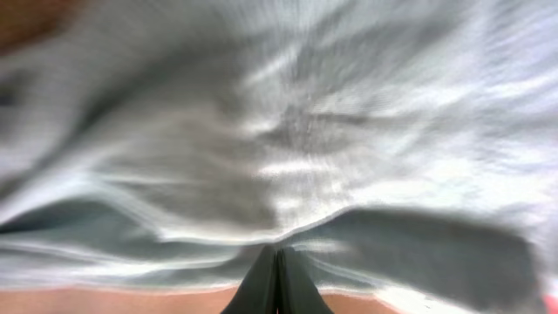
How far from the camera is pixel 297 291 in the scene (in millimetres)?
62

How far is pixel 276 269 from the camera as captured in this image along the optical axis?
0.246 ft
